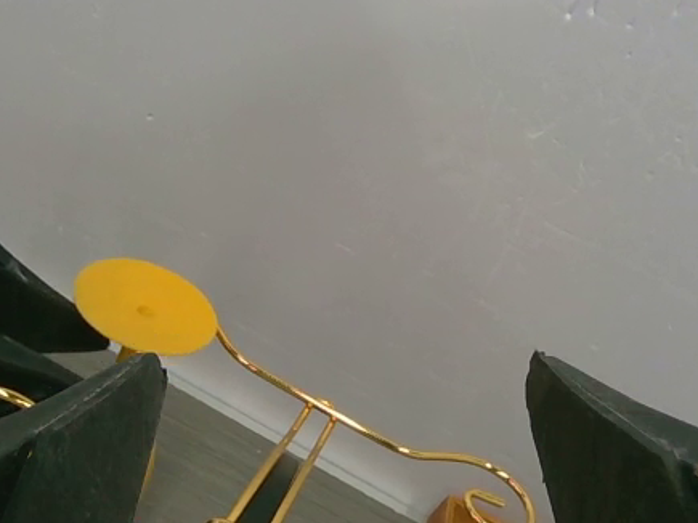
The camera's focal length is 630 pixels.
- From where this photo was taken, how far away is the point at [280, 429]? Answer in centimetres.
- Around 64.7 cm
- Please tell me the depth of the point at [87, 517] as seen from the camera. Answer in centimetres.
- Around 10.7 cm
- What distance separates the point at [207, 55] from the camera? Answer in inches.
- Around 19.9 in
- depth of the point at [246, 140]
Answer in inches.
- Around 20.8 in
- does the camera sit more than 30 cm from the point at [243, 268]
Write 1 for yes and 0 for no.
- 1
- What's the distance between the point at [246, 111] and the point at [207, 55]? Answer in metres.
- Around 0.052 m
